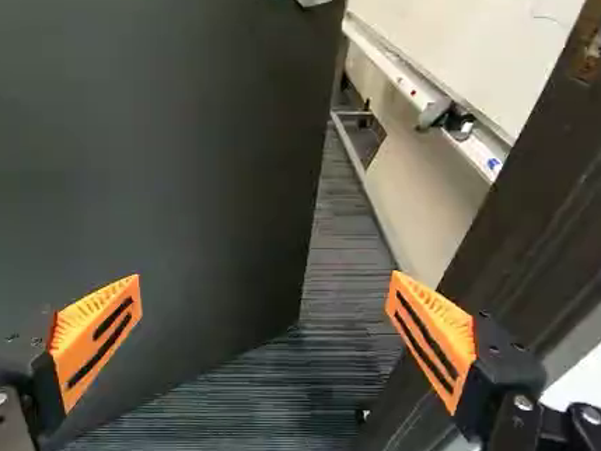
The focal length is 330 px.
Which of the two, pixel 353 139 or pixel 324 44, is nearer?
pixel 324 44

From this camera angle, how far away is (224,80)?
0.51 metres

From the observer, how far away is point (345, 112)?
2.26m

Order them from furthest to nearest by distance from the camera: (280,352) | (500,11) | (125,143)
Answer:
(280,352) > (500,11) > (125,143)

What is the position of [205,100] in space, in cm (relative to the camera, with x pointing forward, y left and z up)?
(51.4, 15.4, 20.4)

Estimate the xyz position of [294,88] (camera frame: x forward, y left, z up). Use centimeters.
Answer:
(60.2, 1.2, 25.2)

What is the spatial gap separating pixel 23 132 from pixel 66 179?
0.09 m

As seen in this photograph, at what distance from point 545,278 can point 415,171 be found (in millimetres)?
1139

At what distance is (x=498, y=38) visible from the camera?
0.78 meters

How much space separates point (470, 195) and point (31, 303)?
3.693 ft

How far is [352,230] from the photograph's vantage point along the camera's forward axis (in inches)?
61.19

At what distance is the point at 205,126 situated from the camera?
0.54m

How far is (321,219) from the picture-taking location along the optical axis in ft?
5.23

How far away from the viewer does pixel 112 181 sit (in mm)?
503

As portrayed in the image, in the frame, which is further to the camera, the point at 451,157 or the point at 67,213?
the point at 451,157

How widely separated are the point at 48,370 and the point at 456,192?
1.17m

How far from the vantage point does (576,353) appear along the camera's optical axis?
30.8 cm

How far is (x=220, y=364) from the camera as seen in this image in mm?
1044

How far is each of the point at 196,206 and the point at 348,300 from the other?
800mm

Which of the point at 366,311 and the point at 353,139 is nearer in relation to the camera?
the point at 366,311

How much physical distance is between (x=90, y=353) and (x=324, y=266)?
1.26m

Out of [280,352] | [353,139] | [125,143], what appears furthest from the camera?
[353,139]

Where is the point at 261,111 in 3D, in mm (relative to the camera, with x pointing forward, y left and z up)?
(589, 72, 208)
